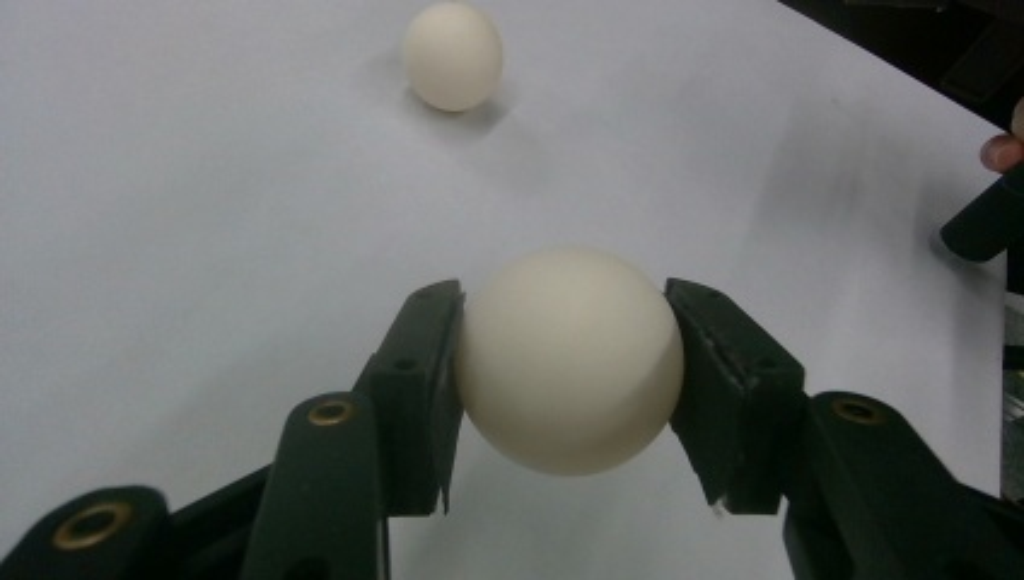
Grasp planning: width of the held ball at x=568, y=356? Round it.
3 centimeters

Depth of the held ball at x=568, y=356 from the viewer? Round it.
7 centimeters

